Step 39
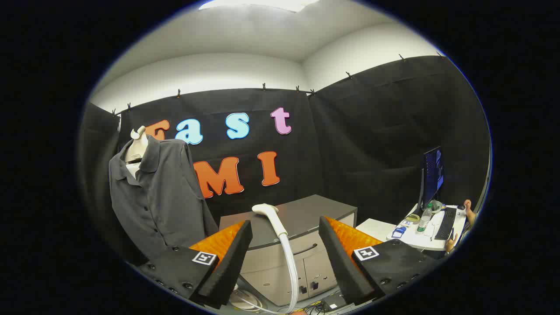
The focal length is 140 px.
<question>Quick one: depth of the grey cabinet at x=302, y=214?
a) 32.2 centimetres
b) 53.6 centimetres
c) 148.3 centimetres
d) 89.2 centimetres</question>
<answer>b</answer>
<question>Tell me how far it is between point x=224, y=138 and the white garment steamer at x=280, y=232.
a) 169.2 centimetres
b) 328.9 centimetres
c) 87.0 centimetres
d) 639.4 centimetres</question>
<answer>c</answer>
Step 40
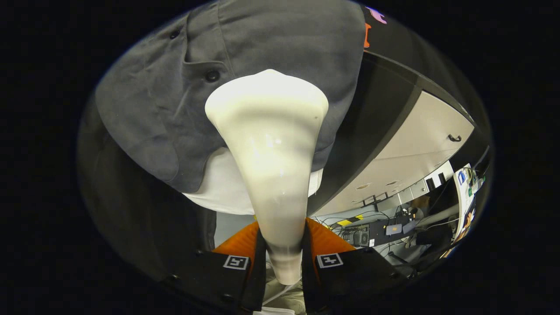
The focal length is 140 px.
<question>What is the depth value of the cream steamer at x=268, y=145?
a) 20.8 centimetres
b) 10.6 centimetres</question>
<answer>b</answer>
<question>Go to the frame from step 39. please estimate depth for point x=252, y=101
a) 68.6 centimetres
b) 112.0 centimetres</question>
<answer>b</answer>
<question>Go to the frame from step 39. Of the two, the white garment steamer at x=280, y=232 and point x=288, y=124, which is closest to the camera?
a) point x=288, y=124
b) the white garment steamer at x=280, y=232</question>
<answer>b</answer>
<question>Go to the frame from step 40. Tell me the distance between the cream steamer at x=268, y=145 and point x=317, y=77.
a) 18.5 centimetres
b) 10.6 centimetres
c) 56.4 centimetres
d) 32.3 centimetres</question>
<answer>b</answer>
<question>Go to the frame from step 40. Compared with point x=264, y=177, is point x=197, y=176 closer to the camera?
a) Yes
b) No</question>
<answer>b</answer>
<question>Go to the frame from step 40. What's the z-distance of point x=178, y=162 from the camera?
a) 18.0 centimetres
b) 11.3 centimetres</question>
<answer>a</answer>
